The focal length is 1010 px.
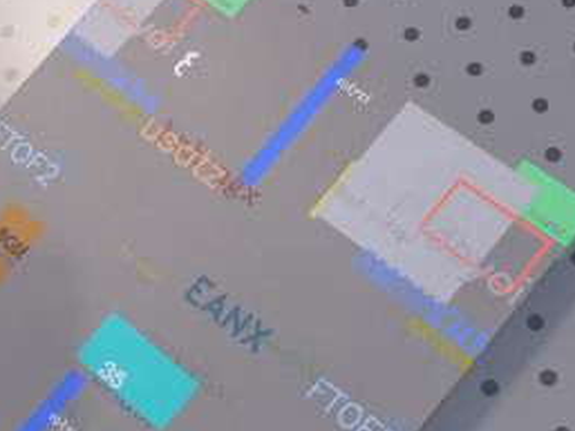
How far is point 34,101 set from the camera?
0.789 feet

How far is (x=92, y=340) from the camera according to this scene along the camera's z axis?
0.219 m

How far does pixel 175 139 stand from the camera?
233mm

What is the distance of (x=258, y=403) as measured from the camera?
210 mm

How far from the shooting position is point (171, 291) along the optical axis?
0.723 ft

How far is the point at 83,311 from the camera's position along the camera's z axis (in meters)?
0.221
